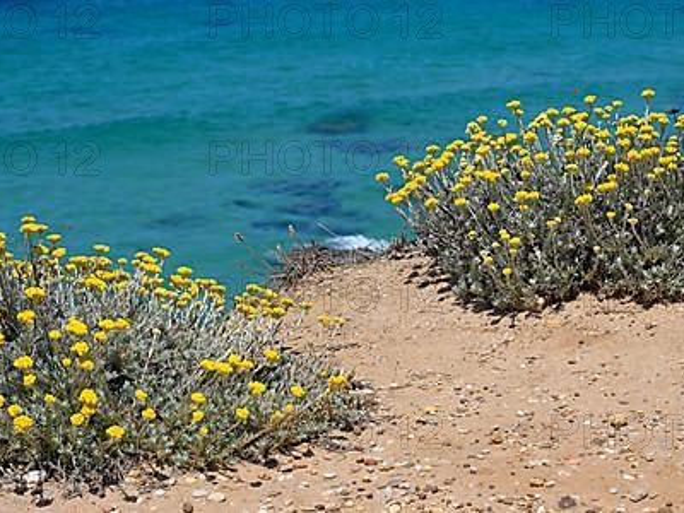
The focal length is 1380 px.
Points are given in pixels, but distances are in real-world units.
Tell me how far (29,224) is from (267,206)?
6940mm

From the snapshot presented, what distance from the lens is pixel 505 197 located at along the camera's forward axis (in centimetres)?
863

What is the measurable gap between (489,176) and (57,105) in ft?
34.5

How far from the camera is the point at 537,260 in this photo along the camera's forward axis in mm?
8263

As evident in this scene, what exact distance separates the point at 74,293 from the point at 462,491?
2.41m

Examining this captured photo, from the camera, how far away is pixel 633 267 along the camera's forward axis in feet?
26.3

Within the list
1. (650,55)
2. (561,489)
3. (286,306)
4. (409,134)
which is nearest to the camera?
(561,489)

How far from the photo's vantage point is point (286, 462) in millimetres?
6415

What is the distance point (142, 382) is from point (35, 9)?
18.4 m

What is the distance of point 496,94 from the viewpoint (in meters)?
17.5

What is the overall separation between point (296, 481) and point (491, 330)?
221 cm

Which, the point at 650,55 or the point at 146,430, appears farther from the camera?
the point at 650,55

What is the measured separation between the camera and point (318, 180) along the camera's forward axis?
14213 millimetres

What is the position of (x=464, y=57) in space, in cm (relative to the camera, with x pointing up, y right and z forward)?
(285, 175, 1976)

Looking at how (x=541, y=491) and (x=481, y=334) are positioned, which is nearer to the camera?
(x=541, y=491)

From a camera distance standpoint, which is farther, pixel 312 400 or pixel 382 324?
pixel 382 324

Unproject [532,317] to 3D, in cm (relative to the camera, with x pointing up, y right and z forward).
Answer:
(-36, 112, 807)

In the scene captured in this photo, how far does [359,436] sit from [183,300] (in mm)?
1202

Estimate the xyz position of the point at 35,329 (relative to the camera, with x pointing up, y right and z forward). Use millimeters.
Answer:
(-345, -1457, 6601)

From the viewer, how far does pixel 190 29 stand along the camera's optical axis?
21722 millimetres

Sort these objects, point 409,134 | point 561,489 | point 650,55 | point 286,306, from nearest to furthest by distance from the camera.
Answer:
point 561,489 → point 286,306 → point 409,134 → point 650,55

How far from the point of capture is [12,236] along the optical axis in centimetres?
1294

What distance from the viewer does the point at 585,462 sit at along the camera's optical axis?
620 cm
